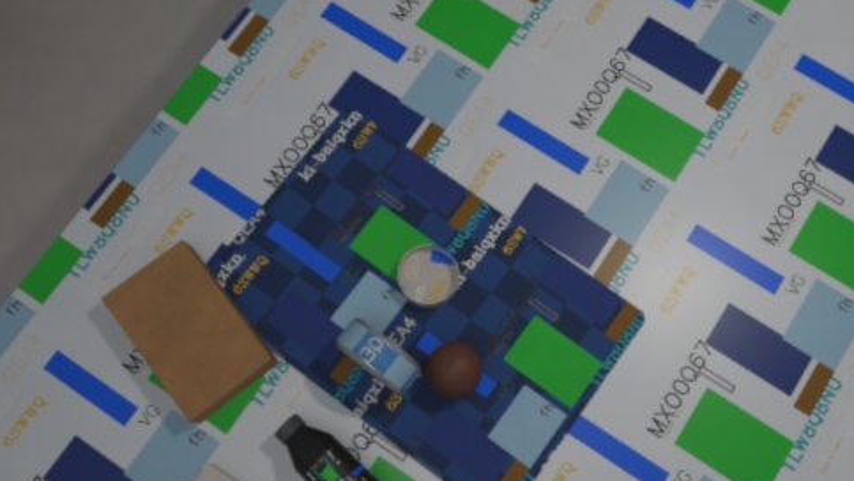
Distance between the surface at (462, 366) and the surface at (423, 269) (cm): 12.8
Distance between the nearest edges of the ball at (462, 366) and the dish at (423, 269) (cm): 4.5
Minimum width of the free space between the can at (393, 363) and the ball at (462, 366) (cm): 0.6
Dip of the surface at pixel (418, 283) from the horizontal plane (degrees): 0
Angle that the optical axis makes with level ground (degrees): 74
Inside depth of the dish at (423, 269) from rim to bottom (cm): 1.5
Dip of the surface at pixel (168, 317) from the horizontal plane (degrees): 0
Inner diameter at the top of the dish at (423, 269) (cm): 6.2
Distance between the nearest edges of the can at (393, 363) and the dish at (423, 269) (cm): 5.0
